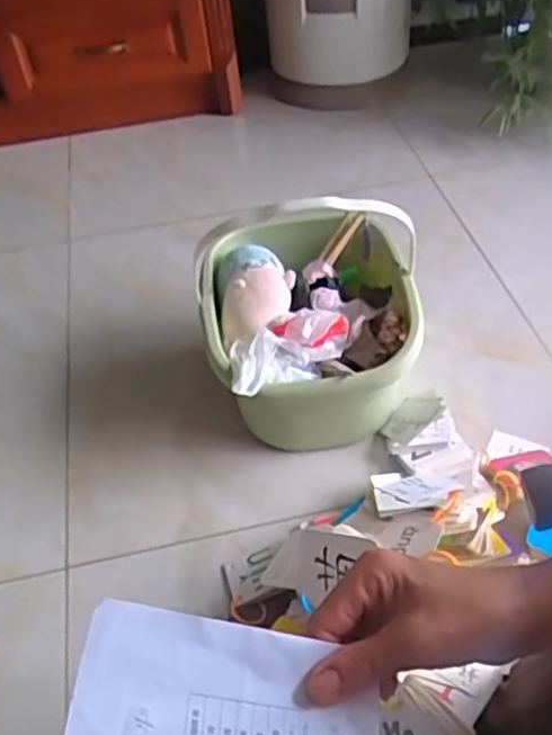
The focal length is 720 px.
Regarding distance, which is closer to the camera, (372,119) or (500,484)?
(500,484)

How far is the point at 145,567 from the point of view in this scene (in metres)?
0.959

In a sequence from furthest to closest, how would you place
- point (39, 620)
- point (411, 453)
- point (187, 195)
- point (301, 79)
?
point (301, 79)
point (187, 195)
point (411, 453)
point (39, 620)

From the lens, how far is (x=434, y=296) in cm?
136.5

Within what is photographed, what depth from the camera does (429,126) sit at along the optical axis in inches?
63.81

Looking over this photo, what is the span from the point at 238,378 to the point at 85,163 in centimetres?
91.8

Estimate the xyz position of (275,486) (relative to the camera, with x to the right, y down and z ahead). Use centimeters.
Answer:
(0.0, 17.5, 105.2)

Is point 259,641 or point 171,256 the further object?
point 171,256

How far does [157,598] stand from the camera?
93.9 cm

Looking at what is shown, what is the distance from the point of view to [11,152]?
163.3cm

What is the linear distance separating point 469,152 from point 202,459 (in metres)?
0.979

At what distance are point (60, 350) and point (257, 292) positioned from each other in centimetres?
42.5

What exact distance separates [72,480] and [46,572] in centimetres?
14.0

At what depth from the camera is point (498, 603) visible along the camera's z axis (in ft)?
1.143

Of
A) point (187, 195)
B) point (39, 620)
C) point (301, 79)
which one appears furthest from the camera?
point (301, 79)

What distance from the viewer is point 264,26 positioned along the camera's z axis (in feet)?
5.548

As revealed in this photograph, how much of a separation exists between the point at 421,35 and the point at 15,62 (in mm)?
992

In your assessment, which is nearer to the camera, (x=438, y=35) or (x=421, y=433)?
(x=421, y=433)

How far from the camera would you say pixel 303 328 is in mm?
983

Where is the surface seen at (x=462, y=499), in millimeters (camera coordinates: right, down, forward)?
(240, 170, 917)

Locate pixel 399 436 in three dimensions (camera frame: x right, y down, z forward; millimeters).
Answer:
(180, 100, 1045)

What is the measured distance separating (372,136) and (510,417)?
80.1 cm

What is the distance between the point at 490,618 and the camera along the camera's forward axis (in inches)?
13.56
